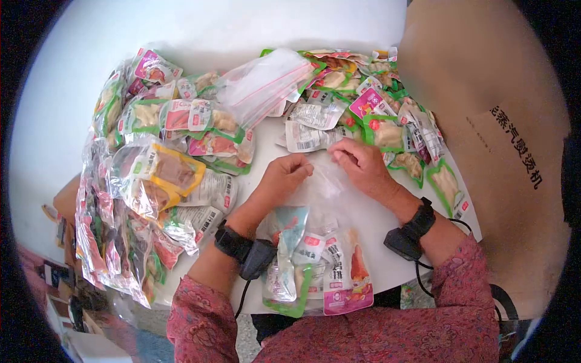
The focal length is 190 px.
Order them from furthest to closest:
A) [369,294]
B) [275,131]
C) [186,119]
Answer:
[275,131] → [186,119] → [369,294]

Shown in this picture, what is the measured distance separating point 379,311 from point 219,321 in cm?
28.6

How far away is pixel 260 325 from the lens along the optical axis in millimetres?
384

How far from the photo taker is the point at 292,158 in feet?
0.98

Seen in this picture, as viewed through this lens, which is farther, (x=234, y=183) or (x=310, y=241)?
(x=234, y=183)

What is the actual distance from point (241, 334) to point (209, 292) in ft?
3.16

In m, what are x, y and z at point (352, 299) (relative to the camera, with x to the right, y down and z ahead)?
(0.088, 0.176, 0.226)

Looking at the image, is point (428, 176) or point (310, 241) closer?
point (310, 241)

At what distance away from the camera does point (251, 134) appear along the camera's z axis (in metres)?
0.38

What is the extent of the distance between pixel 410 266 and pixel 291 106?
42.3 cm

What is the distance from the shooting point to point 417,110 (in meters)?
0.34

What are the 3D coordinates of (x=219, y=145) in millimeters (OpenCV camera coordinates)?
(-140, -69, 333)

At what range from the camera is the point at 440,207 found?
11.25 inches

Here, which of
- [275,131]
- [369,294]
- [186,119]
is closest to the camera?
[369,294]

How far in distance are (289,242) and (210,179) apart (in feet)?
0.57

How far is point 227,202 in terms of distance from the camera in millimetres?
315

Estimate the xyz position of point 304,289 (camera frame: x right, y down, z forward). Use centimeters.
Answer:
(1.7, 15.5, 23.6)

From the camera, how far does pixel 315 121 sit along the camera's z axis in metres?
0.38

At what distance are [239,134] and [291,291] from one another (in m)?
0.29

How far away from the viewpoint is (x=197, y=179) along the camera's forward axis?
290 millimetres

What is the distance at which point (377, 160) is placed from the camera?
25.8 centimetres

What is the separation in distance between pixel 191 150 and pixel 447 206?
52.5 centimetres
